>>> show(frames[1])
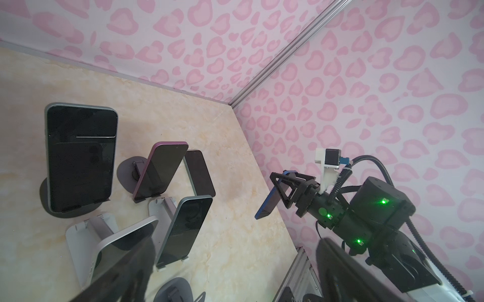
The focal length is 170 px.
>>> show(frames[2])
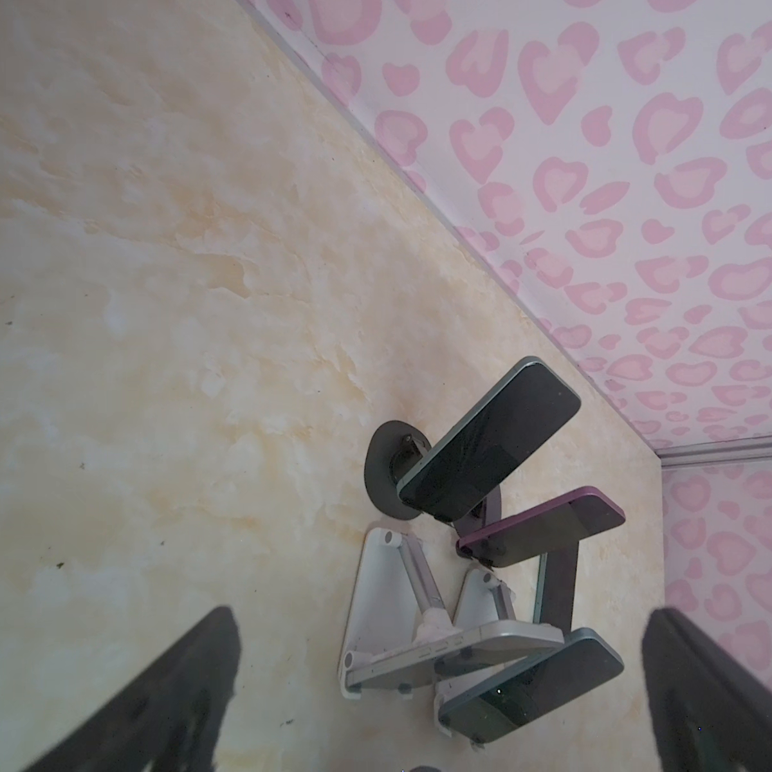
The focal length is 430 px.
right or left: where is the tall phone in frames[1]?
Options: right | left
left
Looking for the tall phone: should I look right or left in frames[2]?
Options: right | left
right
